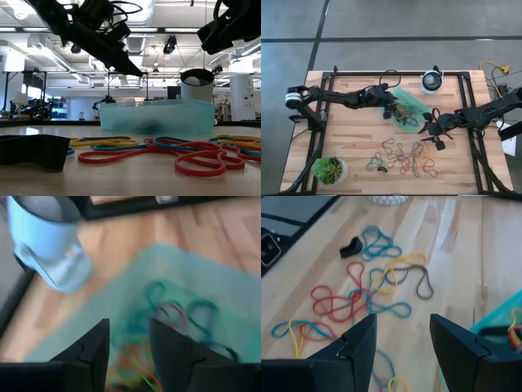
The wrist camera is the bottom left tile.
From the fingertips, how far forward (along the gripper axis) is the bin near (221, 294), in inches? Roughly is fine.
Measured along the approach axis, the fingertips are short of the bin near (221, 294) by 6 in.

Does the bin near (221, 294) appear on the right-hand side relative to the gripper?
yes

